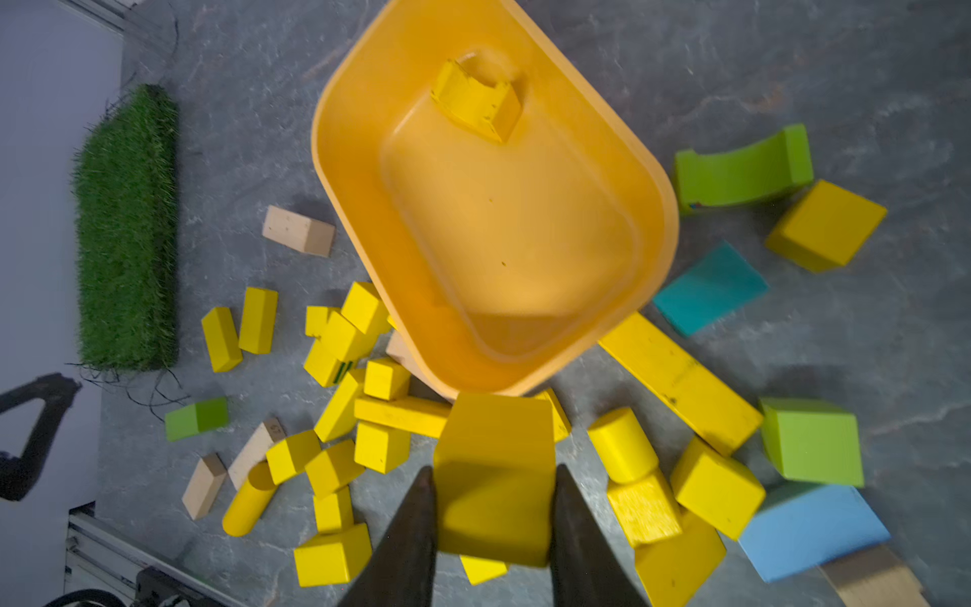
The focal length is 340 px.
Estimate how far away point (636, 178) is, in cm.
18.1
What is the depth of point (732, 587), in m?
0.193
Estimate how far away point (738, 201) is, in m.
0.191
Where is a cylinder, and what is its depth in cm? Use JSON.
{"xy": [623, 443], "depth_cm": 19.3}
